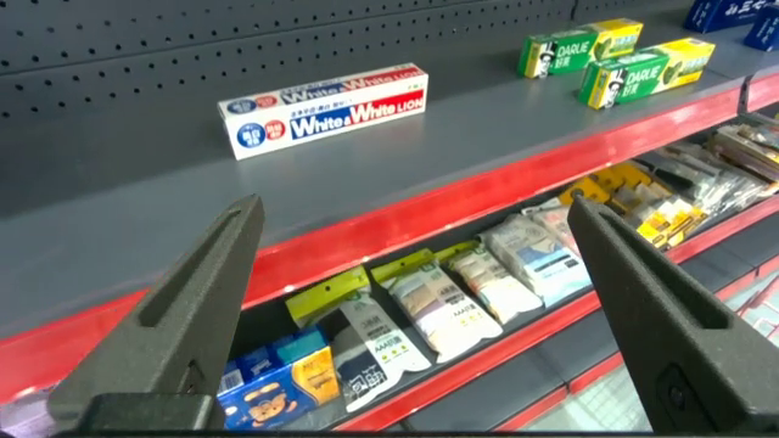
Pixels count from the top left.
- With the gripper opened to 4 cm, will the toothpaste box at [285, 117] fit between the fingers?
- nope
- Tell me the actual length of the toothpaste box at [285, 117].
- 22 cm
